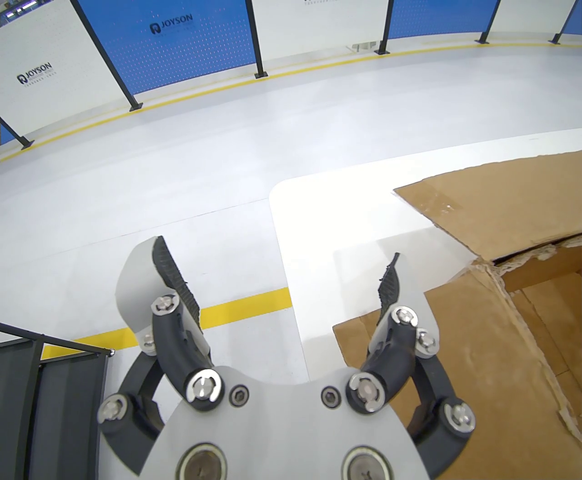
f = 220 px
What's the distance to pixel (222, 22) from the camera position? 185.9 centimeters
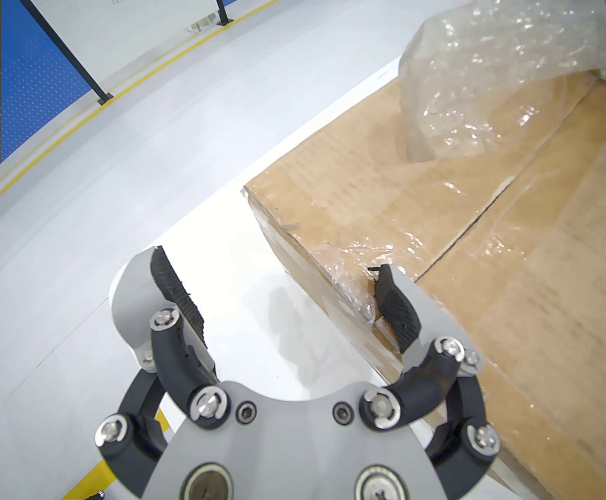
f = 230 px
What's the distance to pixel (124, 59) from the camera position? 178.2 centimeters
